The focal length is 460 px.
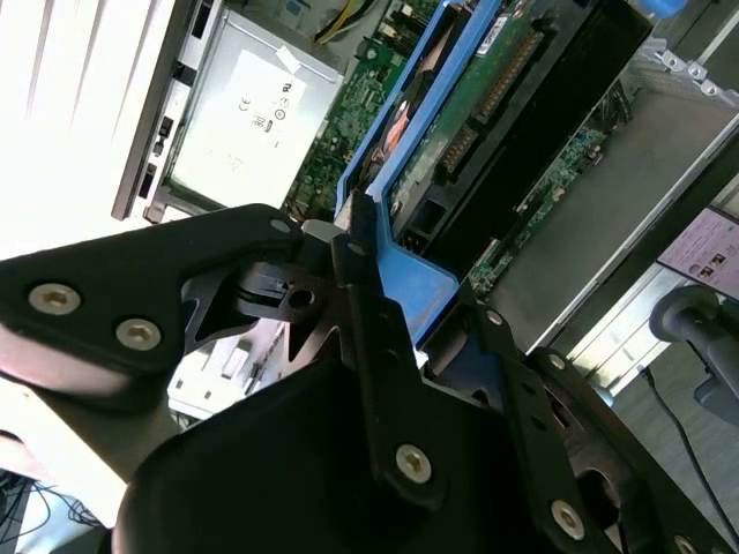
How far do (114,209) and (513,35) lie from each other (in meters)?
0.284

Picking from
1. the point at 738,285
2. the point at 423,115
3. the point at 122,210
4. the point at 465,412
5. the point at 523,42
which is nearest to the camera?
the point at 465,412

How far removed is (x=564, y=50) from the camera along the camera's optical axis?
11.5 centimetres

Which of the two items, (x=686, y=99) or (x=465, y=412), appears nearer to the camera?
(x=465, y=412)

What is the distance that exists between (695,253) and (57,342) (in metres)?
0.613

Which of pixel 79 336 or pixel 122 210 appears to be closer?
pixel 79 336

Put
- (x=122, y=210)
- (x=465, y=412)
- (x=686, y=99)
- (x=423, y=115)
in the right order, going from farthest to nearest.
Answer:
(x=686, y=99)
(x=122, y=210)
(x=423, y=115)
(x=465, y=412)

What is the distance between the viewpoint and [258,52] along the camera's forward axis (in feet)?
0.909

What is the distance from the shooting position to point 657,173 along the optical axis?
0.346 metres

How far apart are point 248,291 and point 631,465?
8.9 centimetres

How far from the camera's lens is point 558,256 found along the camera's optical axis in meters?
0.424

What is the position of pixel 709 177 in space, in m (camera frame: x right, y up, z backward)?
(0.230, 0.065, -0.304)

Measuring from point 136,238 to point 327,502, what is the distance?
5.7cm

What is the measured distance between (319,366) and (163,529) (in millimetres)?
37

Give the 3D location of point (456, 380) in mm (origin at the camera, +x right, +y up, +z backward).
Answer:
(23, -27, -117)

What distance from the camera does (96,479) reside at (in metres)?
0.061

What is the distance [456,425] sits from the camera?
0.082 m

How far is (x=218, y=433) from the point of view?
62 mm

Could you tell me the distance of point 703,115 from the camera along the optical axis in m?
0.330

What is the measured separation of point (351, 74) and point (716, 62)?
298 millimetres

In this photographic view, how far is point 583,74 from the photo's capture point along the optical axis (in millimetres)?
117

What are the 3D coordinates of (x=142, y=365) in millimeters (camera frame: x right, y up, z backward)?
(-32, -13, -64)

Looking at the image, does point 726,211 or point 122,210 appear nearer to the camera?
point 122,210
